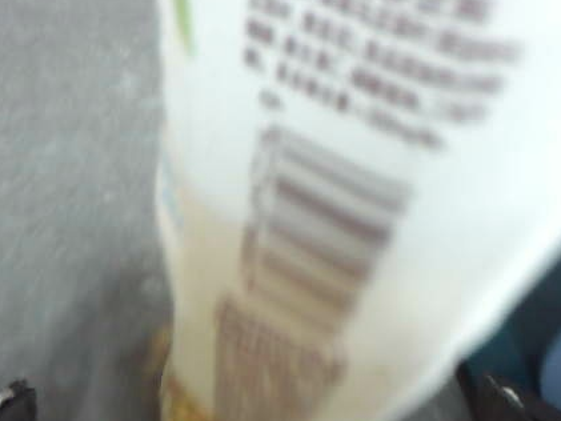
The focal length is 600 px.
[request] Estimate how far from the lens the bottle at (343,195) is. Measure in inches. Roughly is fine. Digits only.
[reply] 3
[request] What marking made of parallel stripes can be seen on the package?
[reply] It has a barcode with dark stripes.
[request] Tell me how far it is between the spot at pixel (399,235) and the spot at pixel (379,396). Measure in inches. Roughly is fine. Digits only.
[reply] 2
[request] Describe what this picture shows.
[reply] A blurry close-up shows a mostly white package with printed text and a barcode, in front of a grey surface.
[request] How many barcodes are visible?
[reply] Just one.
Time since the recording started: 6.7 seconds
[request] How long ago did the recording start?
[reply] The recording started 6.7 seconds ago.
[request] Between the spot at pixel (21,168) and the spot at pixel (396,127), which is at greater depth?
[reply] spot at pixel (21,168)
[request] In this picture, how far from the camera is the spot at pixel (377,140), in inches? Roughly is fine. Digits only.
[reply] 3
